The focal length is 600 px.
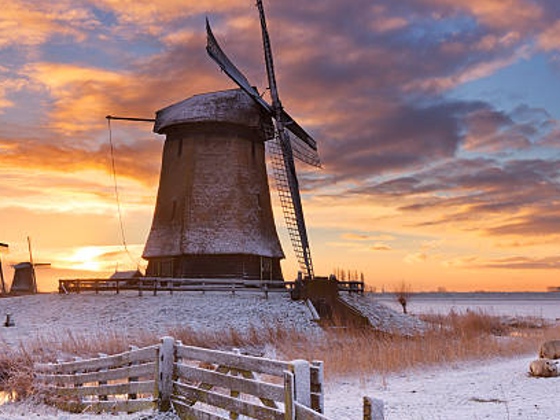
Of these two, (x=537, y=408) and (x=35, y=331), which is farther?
(x=35, y=331)

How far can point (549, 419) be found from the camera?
31.7 feet

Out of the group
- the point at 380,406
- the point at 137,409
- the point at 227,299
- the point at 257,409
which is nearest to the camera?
the point at 380,406

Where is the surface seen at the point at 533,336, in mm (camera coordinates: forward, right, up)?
(24427, 10464, -5246)

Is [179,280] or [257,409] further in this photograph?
[179,280]

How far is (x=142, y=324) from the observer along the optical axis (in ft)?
80.7

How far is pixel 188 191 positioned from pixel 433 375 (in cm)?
1713

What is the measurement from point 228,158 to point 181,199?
10.2 feet

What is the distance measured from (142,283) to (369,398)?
25.2 meters

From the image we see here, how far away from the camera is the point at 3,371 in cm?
1903

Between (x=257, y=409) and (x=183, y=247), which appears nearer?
(x=257, y=409)

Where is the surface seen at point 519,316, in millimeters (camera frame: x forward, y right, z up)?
(46253, 18738, -8321)

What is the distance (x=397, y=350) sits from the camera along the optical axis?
1805cm

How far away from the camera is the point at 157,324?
80.5 ft

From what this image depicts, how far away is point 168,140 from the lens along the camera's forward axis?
31.6 m

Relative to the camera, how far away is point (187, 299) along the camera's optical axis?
27.3m

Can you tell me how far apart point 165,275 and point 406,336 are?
41.8 ft

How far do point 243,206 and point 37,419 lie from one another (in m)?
20.6

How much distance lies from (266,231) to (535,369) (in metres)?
18.5

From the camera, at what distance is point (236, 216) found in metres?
29.6

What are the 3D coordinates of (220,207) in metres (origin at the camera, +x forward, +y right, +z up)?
(29.48, -2.94, 0.10)

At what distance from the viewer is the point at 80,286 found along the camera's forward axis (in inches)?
1245

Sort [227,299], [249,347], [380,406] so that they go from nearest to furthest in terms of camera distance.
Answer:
[380,406] → [249,347] → [227,299]
